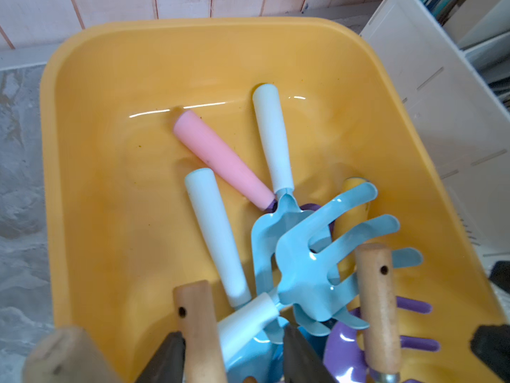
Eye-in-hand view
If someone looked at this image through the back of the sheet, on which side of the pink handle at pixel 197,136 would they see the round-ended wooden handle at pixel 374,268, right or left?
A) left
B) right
A) left
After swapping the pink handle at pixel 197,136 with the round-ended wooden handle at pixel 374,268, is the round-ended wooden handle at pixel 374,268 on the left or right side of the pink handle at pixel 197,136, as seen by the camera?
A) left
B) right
A) left
